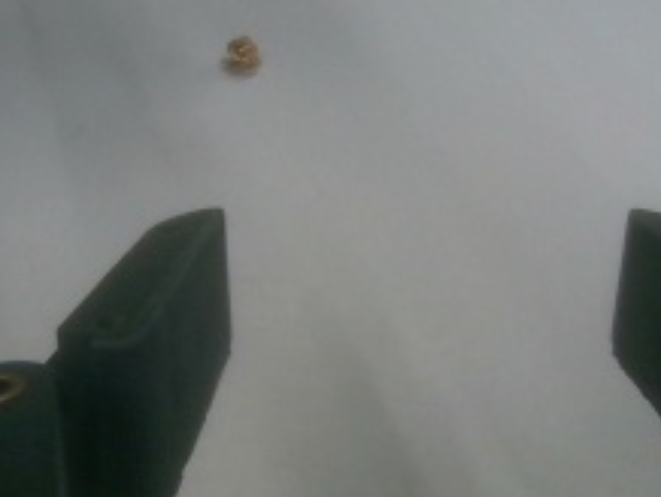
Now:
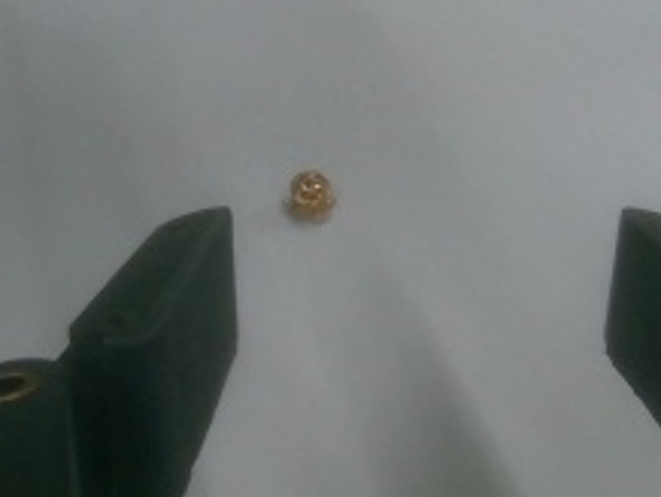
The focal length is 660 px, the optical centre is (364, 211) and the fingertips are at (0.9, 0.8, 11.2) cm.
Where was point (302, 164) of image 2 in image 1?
[236, 35]
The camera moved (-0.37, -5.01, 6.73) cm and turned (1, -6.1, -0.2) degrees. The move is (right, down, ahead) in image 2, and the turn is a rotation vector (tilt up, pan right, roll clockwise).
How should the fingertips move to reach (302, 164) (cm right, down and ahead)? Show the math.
In image 1: (236, 35)
Lens distortion: small
Without the rotation = (236, 35) rotated by (-1, 6.1, 0.2) degrees = (309, 49)
Disparity in y = 49 - 164 = -115 px
Pixels from centre = 49 - 211 = -162 px
Depth = (focal length · move down - pixels from centre · move ahead) / disparity = (660 · (-5.01) - (-162) · 6.73) / (-115) = (-3306.6 - (-1090.26)) / (-115) = -2216.34 / (-115) = 19.3 cm
Right of the camera = (x - centre x) · depth / focal length = (302 - 364) · 19.3 / 660 = -1.8 cm
Down from the camera = (y - centre y) · depth / focal length = (164 - 211) · 19.3 / 660 = -1.4 cm
Offset = (right, down, depth) - fingertips = (-1.8, -1.4, 19.3) - (0.9, 0.8, 11.2) = (-2.7, -2.2, 8.1) cm
Between the fingers? no
